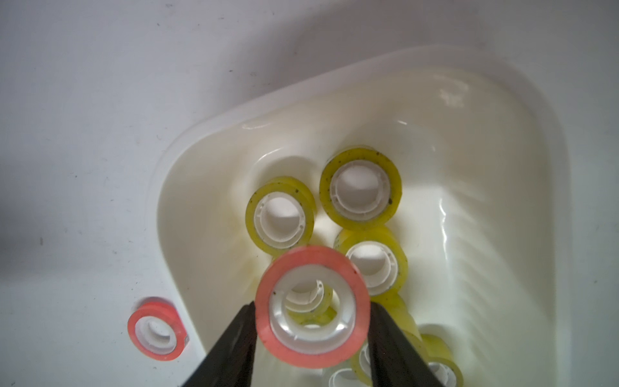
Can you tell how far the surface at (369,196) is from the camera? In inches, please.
It's 5.3 inches away.

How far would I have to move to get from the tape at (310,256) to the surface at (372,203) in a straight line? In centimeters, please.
6.5 centimeters

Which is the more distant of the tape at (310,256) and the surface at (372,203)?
It would be the surface at (372,203).

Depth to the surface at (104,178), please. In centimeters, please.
Approximately 17.0 centimeters.

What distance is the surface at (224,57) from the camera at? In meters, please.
About 0.138 meters from the camera.

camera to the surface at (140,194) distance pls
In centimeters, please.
17.0 centimeters or so.

